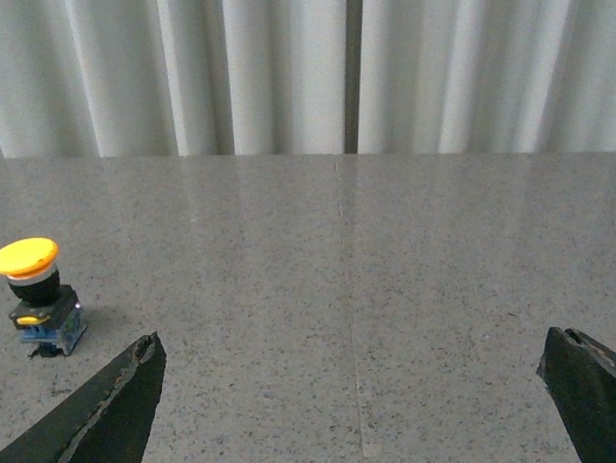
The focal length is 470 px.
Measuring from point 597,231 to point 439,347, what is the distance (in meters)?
0.255

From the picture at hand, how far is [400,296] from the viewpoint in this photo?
0.380 meters

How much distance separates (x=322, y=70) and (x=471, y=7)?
19.9 centimetres

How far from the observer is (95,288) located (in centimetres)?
39.2

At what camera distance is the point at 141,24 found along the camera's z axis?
63.5 centimetres

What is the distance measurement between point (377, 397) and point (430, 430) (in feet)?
0.121

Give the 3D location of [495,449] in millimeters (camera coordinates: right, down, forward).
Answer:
(105, 122, 260)

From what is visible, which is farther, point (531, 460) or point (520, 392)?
point (520, 392)

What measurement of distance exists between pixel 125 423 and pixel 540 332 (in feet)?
1.095

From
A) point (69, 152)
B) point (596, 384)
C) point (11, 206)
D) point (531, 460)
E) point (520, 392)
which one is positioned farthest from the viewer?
point (69, 152)

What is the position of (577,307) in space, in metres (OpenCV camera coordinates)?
(0.211, 0.059, 0.368)

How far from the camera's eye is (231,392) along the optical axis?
11.65 inches

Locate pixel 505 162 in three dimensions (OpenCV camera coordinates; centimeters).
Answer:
(26.3, -9.1, 62.9)

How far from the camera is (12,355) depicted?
0.323 m

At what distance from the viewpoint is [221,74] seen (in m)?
0.659

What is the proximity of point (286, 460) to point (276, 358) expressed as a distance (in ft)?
0.253

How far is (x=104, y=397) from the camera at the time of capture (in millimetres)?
76

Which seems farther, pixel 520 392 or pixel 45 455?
pixel 520 392

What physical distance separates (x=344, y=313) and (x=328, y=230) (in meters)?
0.131

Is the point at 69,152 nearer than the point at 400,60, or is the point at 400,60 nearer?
the point at 400,60

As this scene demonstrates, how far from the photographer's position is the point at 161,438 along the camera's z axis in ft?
0.874

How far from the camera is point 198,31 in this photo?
2.058 ft

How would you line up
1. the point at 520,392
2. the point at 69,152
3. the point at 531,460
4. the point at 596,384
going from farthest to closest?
the point at 69,152 > the point at 520,392 > the point at 531,460 > the point at 596,384
